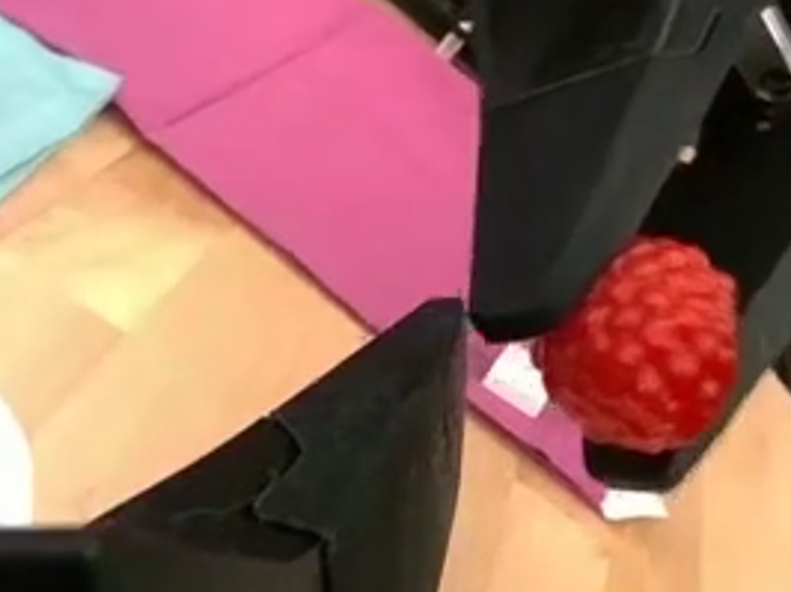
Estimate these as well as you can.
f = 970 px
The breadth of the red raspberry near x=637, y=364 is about 2.5cm.
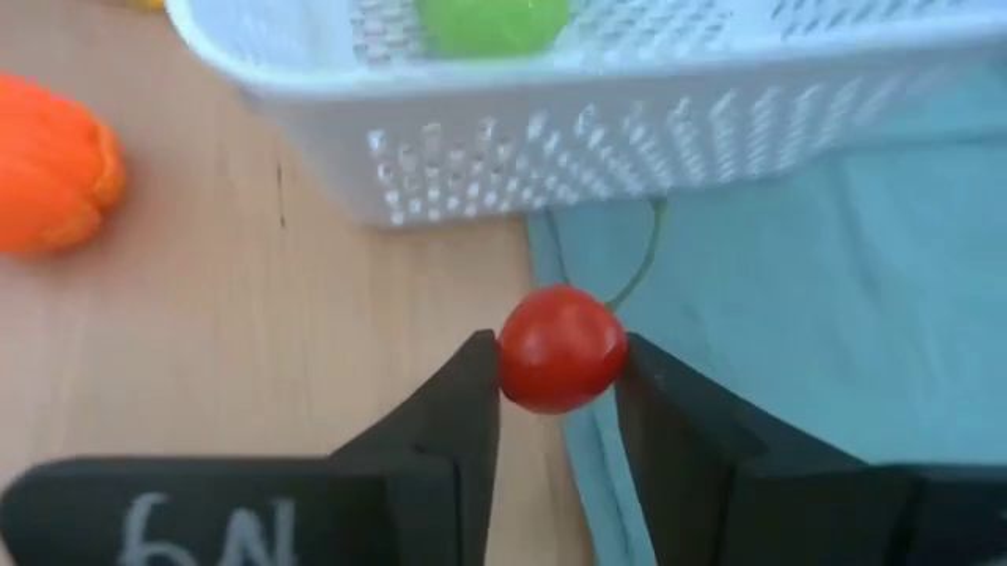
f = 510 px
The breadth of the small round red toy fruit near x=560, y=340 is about 2.5cm.
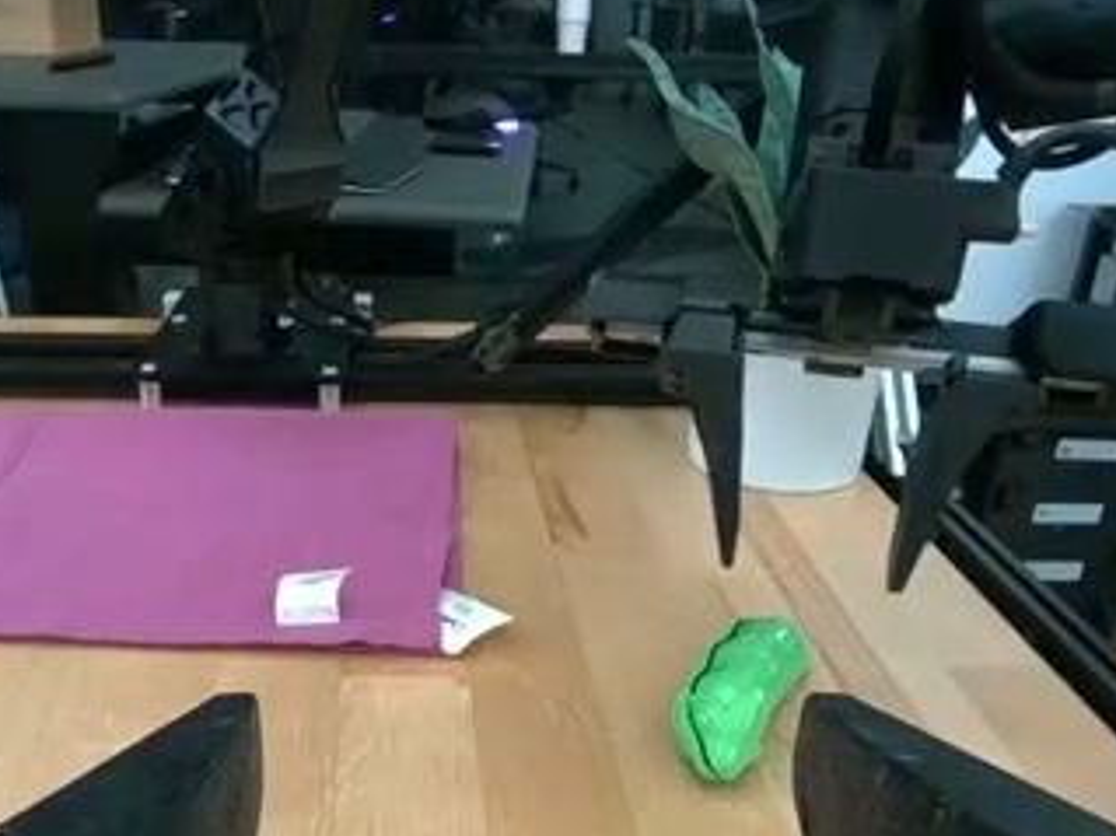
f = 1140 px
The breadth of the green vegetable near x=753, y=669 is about 2.9cm.
